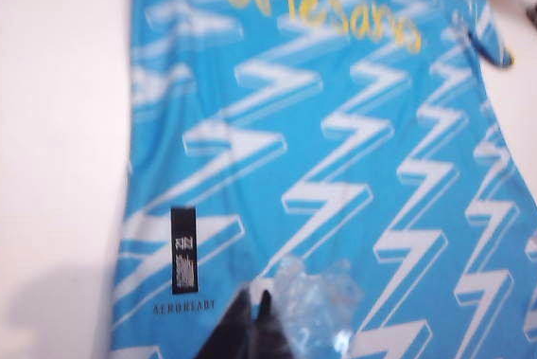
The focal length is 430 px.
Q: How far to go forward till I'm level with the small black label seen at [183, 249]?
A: about 139 mm
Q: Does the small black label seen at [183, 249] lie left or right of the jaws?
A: left
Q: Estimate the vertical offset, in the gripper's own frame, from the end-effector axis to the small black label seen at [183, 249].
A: down: 119 mm
